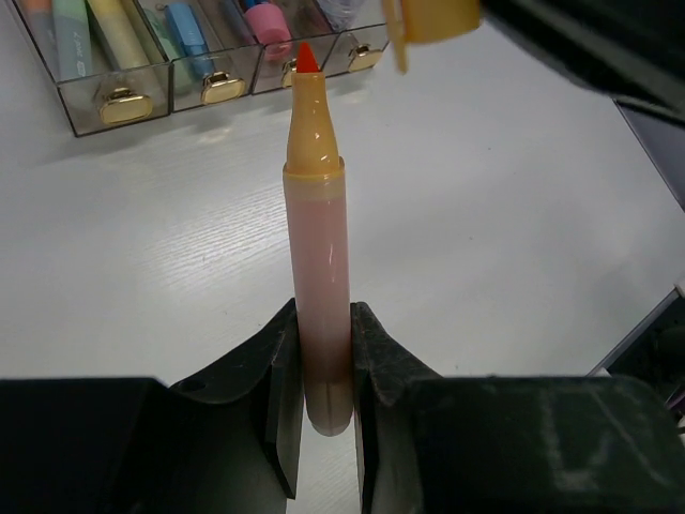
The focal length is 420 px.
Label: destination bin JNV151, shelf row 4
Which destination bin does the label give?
Bin JNV151

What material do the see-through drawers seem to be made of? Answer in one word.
Plastic

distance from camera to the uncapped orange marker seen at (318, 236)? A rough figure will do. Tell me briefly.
The uncapped orange marker seen at (318, 236) is at a depth of 96 millimeters.

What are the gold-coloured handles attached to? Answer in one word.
Drawers

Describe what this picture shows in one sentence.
A gripper holds an uncapped marker with an orange tip above a white surface, with clear drawers of pens and markers behind it.

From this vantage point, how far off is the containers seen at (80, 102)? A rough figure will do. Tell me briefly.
The containers seen at (80, 102) is at a depth of 294 millimeters.

